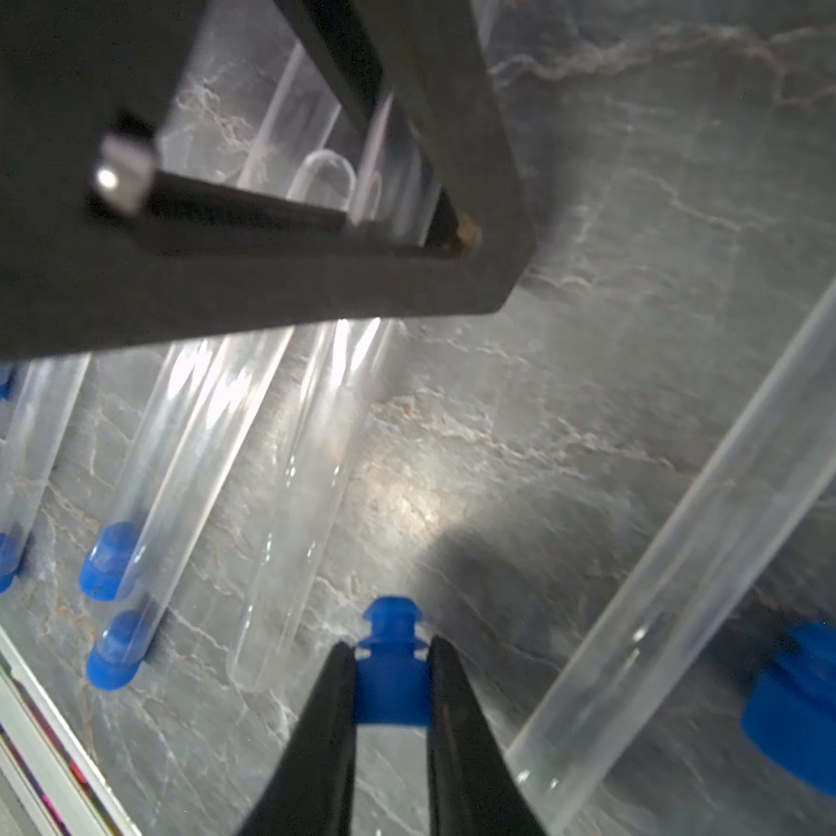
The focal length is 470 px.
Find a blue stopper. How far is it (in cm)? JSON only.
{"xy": [389, 687], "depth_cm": 8.3}
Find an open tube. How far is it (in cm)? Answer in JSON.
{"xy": [785, 435], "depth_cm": 8.1}
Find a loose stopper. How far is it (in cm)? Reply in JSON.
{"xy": [815, 708], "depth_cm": 7.3}
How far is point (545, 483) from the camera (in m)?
0.098
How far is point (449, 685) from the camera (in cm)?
8.1
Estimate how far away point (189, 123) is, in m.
0.129
